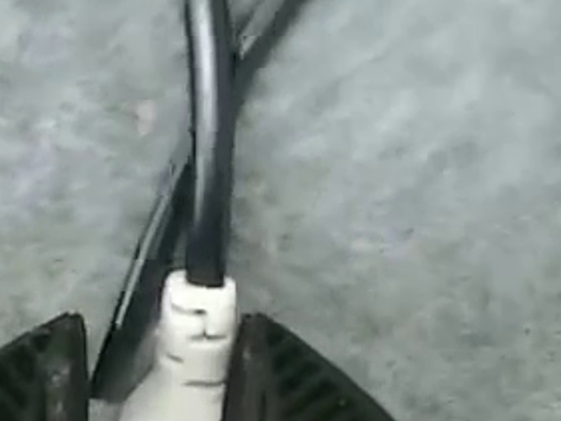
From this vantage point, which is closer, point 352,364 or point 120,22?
point 120,22

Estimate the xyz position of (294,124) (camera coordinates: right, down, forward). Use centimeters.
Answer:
(0.2, -1.1, 12.0)

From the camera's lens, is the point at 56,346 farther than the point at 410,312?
No

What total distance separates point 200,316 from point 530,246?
0.047 meters

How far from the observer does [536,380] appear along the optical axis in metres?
0.143

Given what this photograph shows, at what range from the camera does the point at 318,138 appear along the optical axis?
0.121 m

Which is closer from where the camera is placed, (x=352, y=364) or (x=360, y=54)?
(x=360, y=54)

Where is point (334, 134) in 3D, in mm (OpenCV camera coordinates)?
(7, -10, 121)

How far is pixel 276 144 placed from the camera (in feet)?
0.398

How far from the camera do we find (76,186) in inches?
4.76

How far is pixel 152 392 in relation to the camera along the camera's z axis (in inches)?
4.92

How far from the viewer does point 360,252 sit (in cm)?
13.0

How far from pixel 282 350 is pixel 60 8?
0.171ft

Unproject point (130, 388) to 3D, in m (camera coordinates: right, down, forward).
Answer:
(-0.022, 0.027, 0.133)

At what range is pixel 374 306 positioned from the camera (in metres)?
0.134

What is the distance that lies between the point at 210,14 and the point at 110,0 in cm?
1.3

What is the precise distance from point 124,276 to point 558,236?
61 mm

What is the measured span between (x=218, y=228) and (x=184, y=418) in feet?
0.090

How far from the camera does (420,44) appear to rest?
0.383ft

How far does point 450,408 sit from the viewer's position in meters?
0.144
